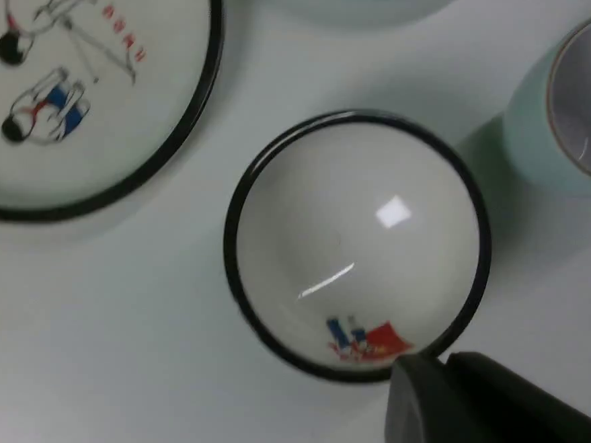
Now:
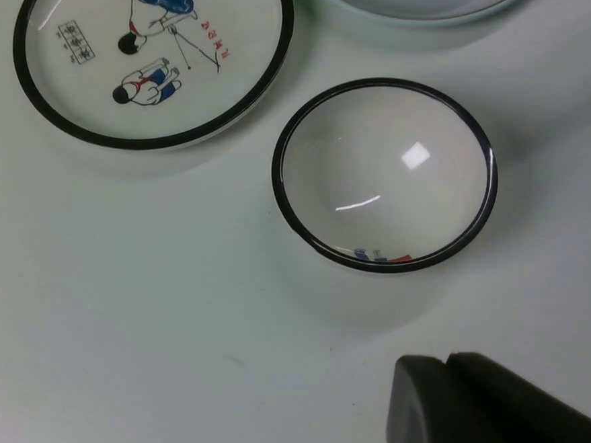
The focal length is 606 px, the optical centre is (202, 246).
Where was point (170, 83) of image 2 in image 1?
[74, 106]
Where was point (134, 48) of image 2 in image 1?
[18, 56]
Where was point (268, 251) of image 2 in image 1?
[227, 317]
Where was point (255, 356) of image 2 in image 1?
out of view
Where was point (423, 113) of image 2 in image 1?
[404, 154]
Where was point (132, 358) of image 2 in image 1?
out of view
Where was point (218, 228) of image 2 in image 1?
[164, 294]
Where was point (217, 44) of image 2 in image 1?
[128, 40]
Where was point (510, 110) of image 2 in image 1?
[492, 109]
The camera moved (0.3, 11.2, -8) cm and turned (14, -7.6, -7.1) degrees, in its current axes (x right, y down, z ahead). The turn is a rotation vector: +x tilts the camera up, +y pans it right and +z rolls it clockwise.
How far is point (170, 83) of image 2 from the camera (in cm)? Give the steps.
Match in image 1: (74, 106)
Lens distortion: small
Without the rotation = (74, 106) rotated by (-14, 7.6, 7.1) degrees = (167, 248)
Parallax in y = 248 − 83 = 165 px
Pixels from centre = 248 − 246 = 2 px
Depth = (focal length × move down − pixels from centre × move ahead) / parallax = (606 × 11.2 − 2 × (-8)) / 165 = (6787.2 − (-16)) / 165 = 6803.2 / 165 = 41.2 cm
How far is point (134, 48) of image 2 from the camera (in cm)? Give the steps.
Match in image 1: (18, 56)
Lens distortion: small
Without the rotation = (18, 56) rotated by (-14, 7.6, 7.1) degrees = (123, 198)
Parallax in y = 198 − 48 = 150 px
Pixels from centre = 198 − 246 = -48 px
Depth = (focal length × move down − pixels from centre × move ahead) / parallax = (606 × 11.2 − (-48) × (-8)) / 150 = (6787.2 − 384) / 150 = 6403.2 / 150 = 42.7 cm
